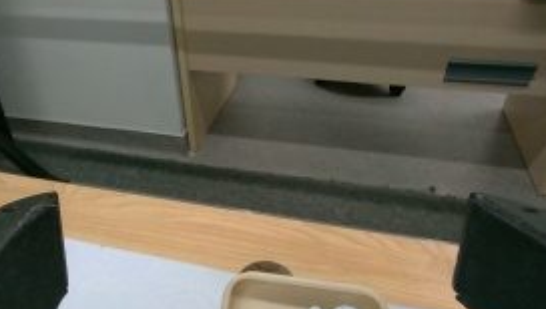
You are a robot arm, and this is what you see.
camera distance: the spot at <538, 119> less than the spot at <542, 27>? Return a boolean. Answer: false
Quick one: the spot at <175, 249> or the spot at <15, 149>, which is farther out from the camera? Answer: spot at <15, 149>
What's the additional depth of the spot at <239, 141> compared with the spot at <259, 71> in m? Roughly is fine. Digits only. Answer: 0.3
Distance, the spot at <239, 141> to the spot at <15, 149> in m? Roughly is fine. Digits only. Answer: 0.8
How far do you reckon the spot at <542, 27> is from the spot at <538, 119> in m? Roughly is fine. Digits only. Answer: 0.5
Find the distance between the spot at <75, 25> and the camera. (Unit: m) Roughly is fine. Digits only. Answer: 1.4
